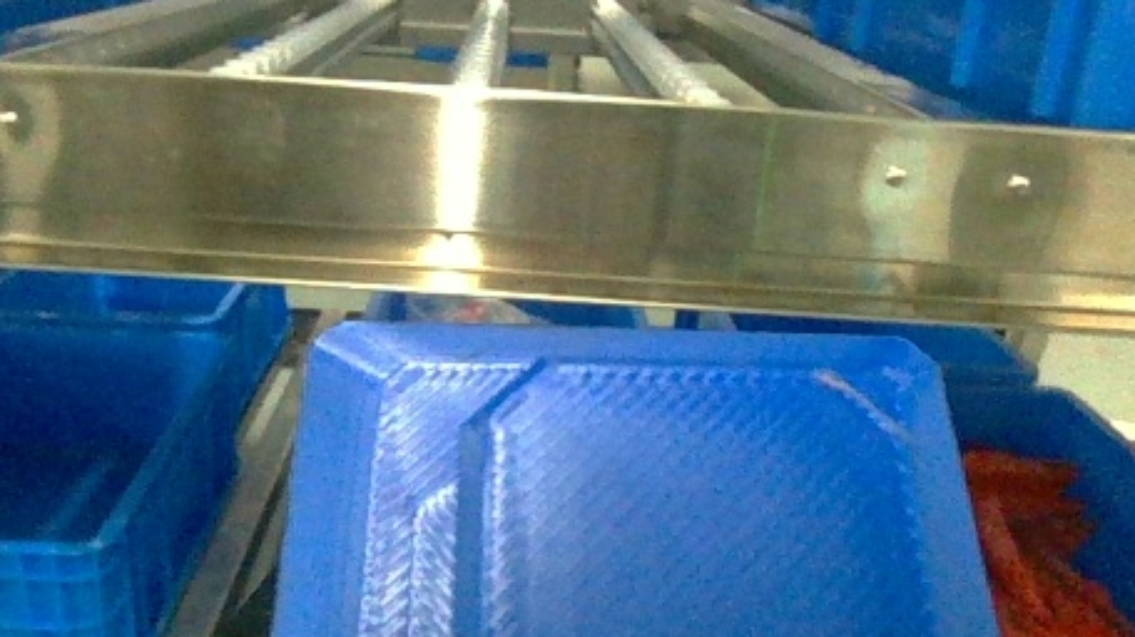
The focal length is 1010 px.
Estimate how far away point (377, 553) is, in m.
0.064
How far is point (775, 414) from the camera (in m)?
0.066
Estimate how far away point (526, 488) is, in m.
0.065
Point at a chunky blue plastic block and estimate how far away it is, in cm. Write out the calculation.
Pixel: (635, 625)
Endpoints: (277, 613), (991, 613)
Apparent size = 991 - 277 = 714 px
Actual size ≈ 4.5 cm
Depth = focal length * actual size / apparent size = 1010 * 4.5 / 714 = 6.4 cm
